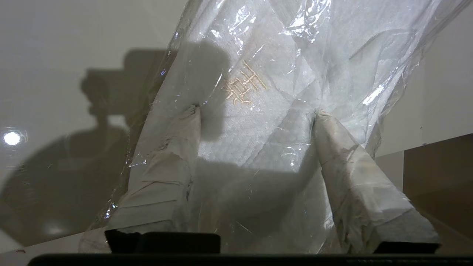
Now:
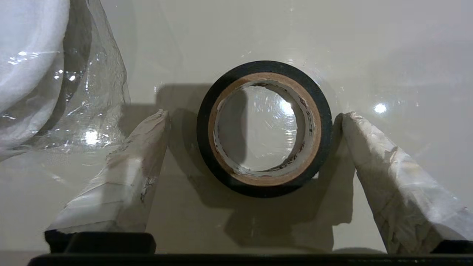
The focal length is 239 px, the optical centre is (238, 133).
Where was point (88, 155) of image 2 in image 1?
out of view
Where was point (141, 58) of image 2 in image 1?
out of view
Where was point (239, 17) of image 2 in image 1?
out of view
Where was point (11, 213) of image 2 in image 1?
out of view
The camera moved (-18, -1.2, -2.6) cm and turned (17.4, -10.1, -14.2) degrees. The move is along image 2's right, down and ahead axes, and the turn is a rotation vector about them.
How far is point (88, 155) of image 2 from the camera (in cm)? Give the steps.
Same point in image 1: out of view, so can't triangulate
Estimated depth ≈ 32.2 cm
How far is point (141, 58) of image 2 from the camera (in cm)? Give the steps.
Same point in image 1: out of view, so can't triangulate
Estimated depth ≈ 31.2 cm
